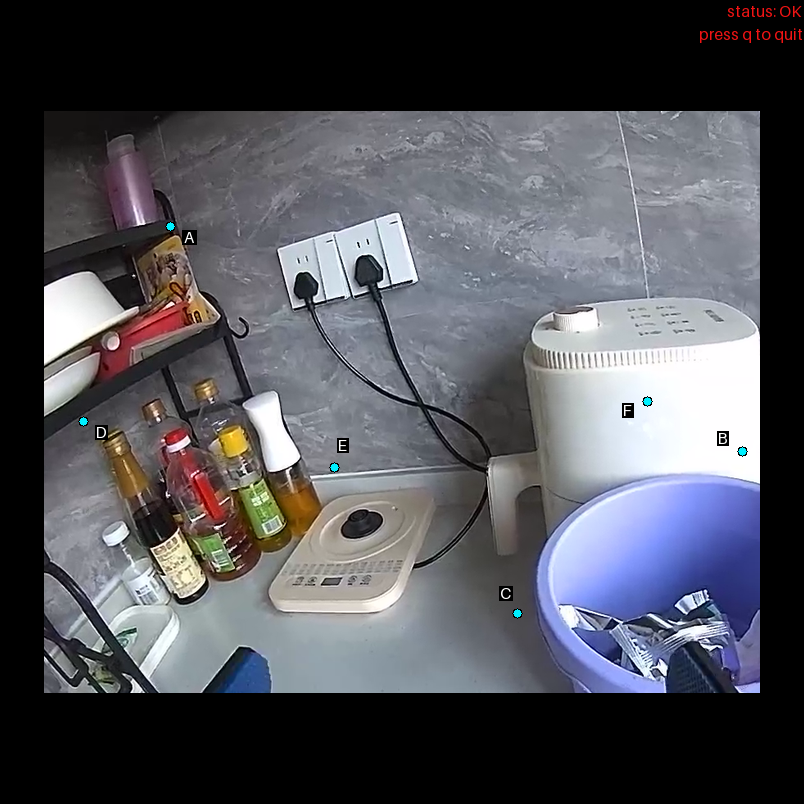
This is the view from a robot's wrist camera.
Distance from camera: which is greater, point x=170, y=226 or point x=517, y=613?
Point x=170, y=226.
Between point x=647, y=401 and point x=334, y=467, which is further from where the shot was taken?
Point x=334, y=467 sits farther back.
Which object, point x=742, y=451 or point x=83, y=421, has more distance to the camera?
Point x=83, y=421, it's more distant.
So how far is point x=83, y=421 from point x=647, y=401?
Looks like 68.3 cm.
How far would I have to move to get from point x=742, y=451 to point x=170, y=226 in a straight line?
Approximately 71.4 cm.
